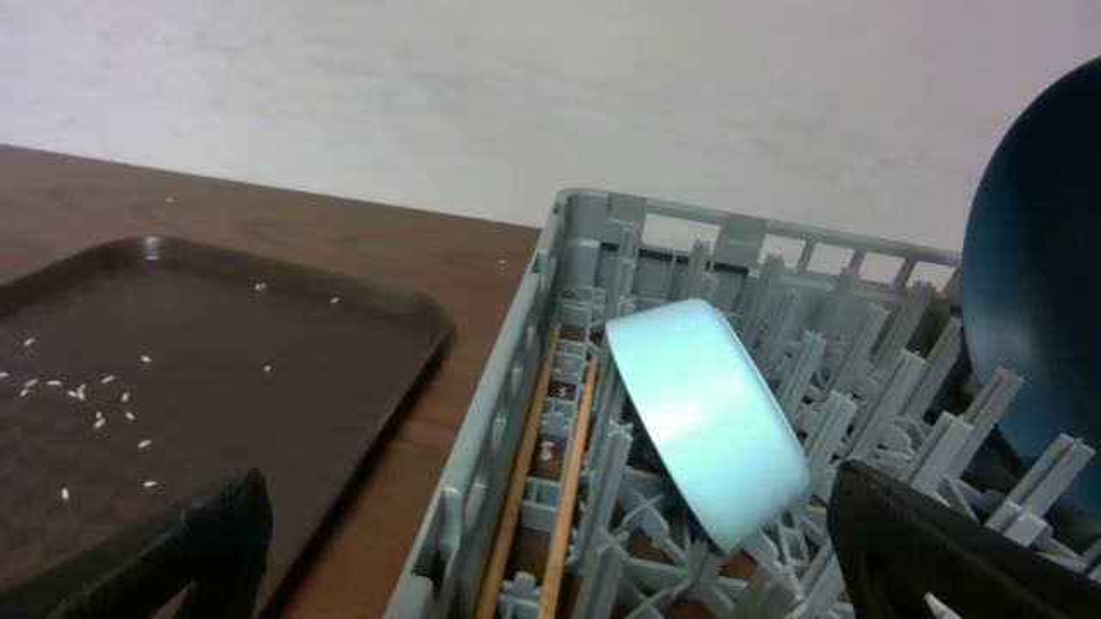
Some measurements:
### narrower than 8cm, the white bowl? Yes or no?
yes

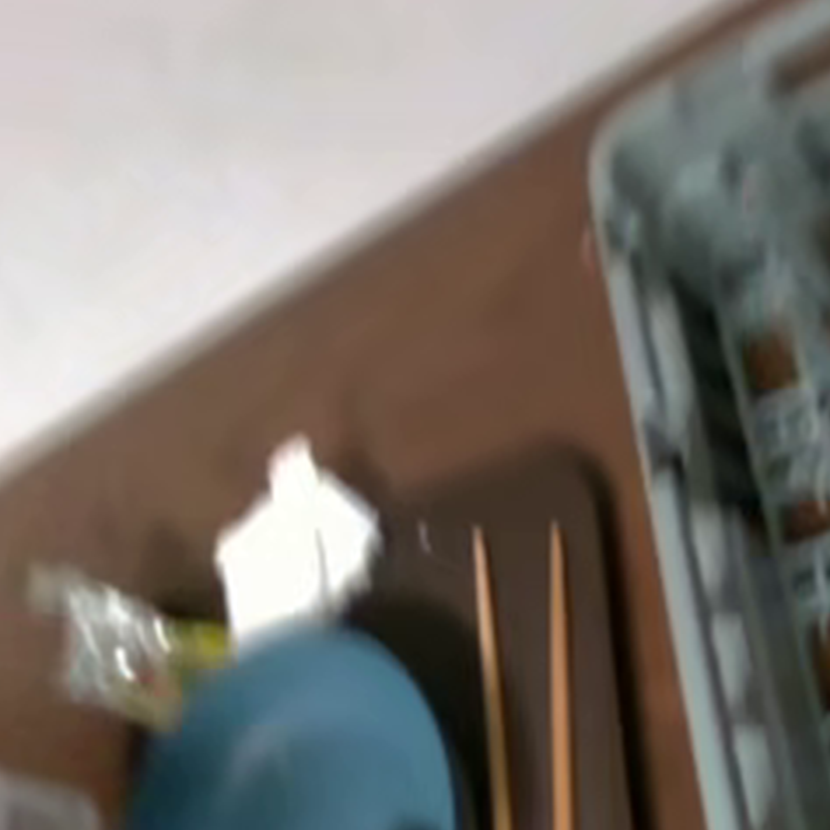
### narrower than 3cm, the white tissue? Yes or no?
no

